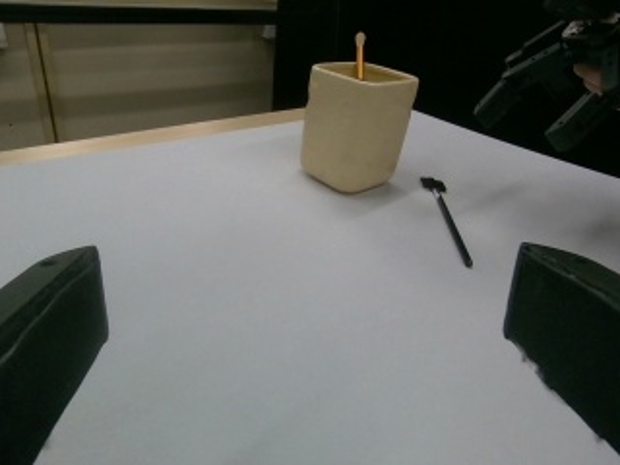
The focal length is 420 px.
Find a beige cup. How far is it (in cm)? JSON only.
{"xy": [359, 111], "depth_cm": 37.5}
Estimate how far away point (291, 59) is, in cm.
142.8
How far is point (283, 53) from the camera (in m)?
1.44
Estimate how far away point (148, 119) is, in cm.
163.2
